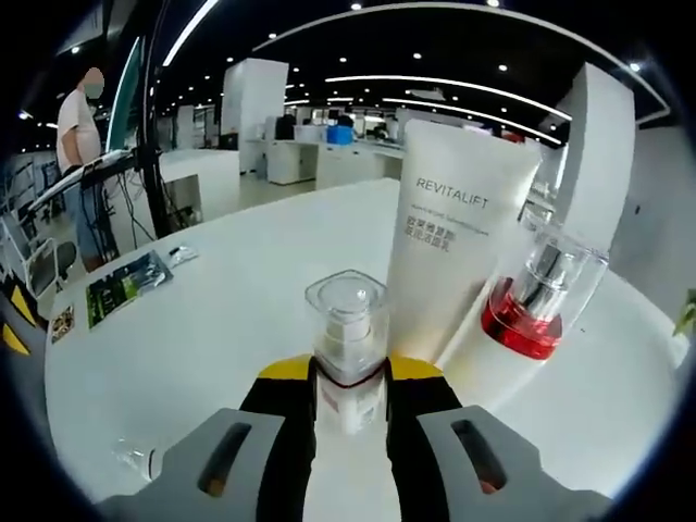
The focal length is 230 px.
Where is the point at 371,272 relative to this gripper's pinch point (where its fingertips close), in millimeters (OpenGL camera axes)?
(18, 33, -185)

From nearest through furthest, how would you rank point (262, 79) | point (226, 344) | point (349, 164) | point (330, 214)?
point (226, 344)
point (330, 214)
point (349, 164)
point (262, 79)

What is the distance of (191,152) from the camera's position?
1787 mm

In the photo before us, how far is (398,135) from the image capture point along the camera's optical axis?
192.53 inches

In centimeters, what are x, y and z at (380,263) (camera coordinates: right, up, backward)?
(4.5, -1.1, -33.5)

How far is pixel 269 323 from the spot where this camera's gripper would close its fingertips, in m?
0.127

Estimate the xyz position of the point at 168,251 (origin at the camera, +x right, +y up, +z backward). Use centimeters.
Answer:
(-30.5, 0.7, -29.8)

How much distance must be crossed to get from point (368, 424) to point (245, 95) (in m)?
4.740

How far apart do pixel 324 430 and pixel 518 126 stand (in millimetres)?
6298

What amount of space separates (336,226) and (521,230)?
0.381 meters

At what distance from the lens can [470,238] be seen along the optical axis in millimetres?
81

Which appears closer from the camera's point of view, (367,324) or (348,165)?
(367,324)

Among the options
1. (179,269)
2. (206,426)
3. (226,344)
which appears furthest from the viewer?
(179,269)

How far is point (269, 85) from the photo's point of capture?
132.21 inches

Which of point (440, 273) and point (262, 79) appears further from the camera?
point (262, 79)

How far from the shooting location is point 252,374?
6.36 inches

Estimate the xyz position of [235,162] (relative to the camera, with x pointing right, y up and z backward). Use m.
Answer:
(-0.943, 0.774, -1.621)

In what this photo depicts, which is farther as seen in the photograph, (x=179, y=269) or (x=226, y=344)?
(x=179, y=269)

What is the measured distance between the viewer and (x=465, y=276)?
0.086m

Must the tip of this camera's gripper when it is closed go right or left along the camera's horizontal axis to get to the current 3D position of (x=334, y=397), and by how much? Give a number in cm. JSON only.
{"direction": "left", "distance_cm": 1.9}

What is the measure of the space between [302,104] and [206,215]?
15.875ft

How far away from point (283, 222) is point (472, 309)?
398 millimetres

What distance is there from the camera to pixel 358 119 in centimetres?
493.8

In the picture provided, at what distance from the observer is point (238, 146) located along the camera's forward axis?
3.584m

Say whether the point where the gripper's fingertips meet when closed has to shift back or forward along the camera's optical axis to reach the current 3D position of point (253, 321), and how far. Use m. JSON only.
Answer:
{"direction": "forward", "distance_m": 0.086}

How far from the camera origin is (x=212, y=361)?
16.3 cm

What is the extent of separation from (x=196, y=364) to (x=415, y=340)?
18.5 centimetres
